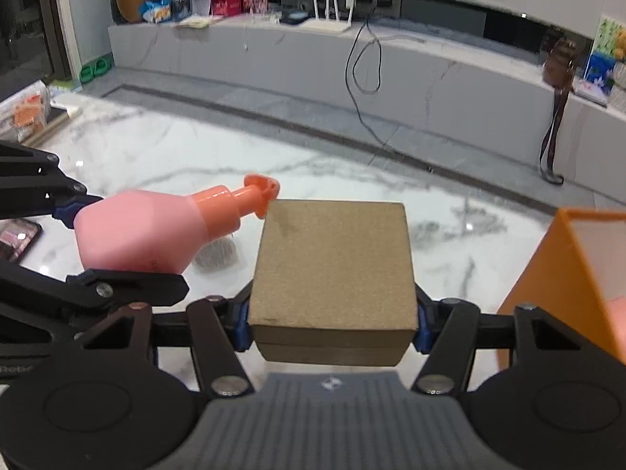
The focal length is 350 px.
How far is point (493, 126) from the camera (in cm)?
110.1
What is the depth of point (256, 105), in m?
1.389
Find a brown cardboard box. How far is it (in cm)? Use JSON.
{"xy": [334, 260], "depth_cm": 11.1}
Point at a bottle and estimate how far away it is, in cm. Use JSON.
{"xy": [143, 232], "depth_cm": 12.6}
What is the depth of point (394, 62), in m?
1.144
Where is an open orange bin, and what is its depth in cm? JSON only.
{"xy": [621, 260], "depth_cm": 19.0}
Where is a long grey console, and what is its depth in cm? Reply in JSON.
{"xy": [386, 72], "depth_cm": 118.0}
